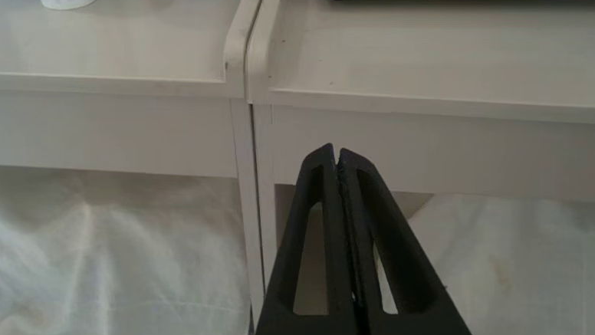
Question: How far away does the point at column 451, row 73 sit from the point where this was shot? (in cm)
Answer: 39.4cm

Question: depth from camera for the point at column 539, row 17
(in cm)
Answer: 46.5cm

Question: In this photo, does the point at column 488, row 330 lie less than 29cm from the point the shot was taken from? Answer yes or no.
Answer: No

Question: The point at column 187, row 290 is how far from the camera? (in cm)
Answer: 70.3cm

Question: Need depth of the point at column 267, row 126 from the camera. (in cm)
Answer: 40.5cm

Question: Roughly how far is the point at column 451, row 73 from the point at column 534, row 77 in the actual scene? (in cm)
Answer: 6.3cm

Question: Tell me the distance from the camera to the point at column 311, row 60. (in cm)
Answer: 40.5cm

